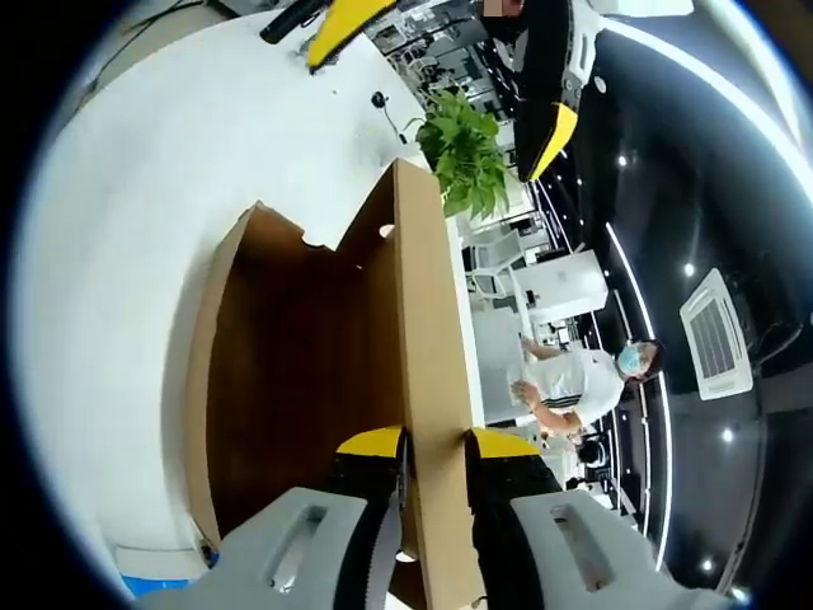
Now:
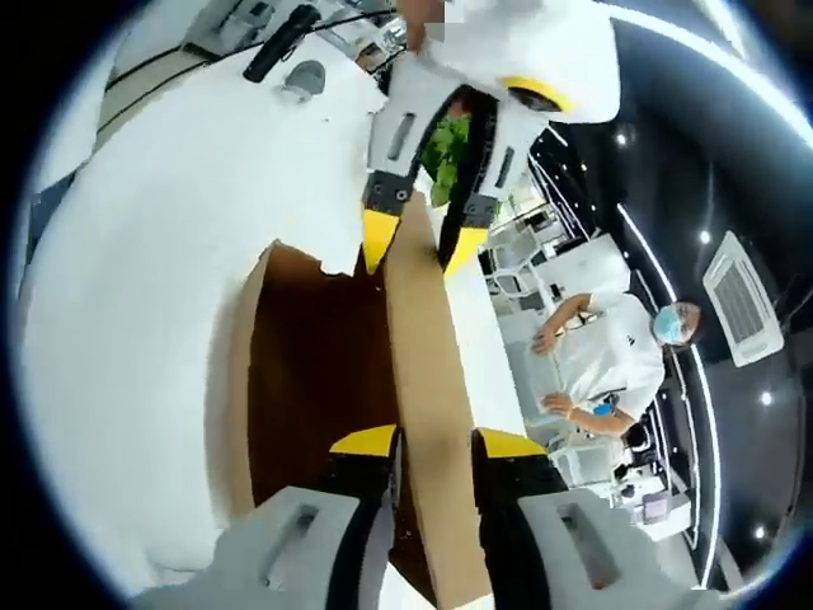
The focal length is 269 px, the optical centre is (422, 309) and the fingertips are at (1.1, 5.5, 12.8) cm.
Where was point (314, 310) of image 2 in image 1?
[291, 286]
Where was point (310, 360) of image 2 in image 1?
[279, 338]
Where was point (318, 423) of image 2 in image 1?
[286, 409]
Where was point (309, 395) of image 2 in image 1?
[273, 375]
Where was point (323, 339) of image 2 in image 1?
[296, 318]
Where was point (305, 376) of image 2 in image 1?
[271, 355]
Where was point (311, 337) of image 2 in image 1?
[283, 314]
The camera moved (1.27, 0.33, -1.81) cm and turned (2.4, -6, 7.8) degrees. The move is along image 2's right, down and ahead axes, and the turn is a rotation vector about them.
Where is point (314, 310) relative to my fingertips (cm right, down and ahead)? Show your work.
Match in image 1: (291, 286)
Lens distortion: small
Corrected for the turn = (291, 286) rotated by (-2.4, 6, -7.8) degrees = (323, 313)
Shift in x = 323 - 314 = 9 px, too small to triangulate
Depth by eye ≈ 30.0 cm
Right of the camera ≈ -12.7 cm
Down from the camera ≈ 0.1 cm
Offset = (right, down, depth) - fingertips = (-12.7, 0.1, 30.0) - (1.1, 5.5, 12.8) = (-13.8, -5.4, 17.2) cm
Would the fingertips close on that exact spot? no
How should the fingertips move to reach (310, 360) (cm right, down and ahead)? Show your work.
Match in image 1: (279, 338)
Lens distortion: too large to triangulate
Depth by eye ≈ 29.2 cm
Right of the camera ≈ -13.1 cm
Down from the camera ≈ 5.9 cm
Offset = (right, down, depth) - fingertips = (-13.1, 5.9, 29.2) - (1.1, 5.5, 12.8) = (-14.2, 0.4, 16.4) cm
Would the fingertips close on that exact spot? no
